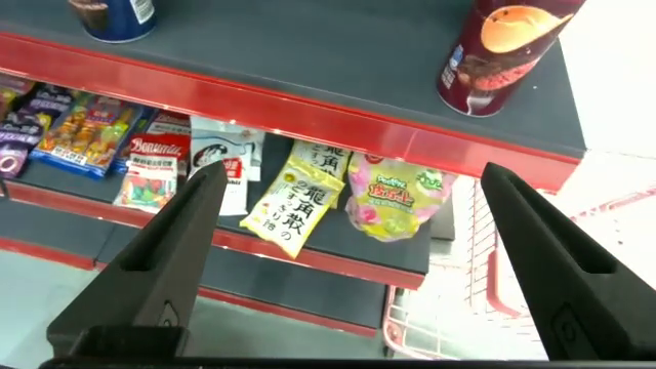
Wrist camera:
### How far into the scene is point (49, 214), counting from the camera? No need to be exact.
105 cm

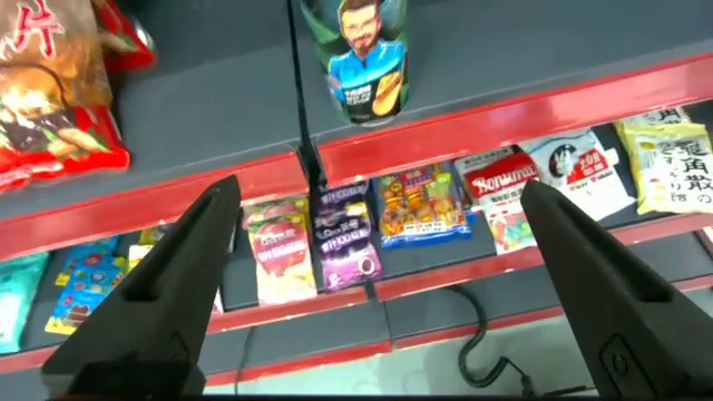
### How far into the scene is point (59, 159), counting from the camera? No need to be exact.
32 cm

